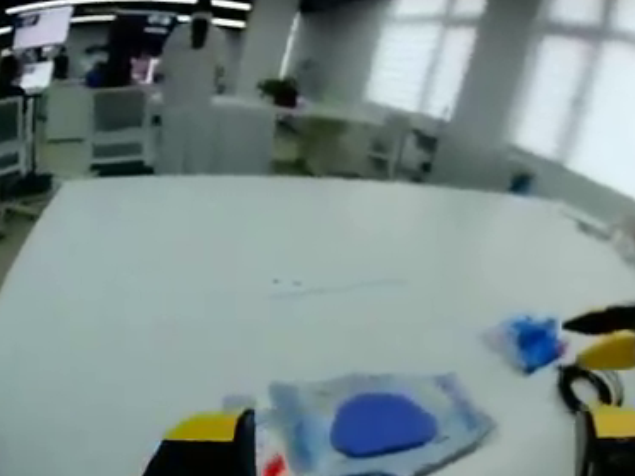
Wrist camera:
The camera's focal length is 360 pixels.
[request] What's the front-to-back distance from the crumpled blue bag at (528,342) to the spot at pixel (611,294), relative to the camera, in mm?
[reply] around 244 mm
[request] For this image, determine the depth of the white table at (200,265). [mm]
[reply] around 573 mm
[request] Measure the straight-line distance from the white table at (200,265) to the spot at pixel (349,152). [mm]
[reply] around 2796 mm
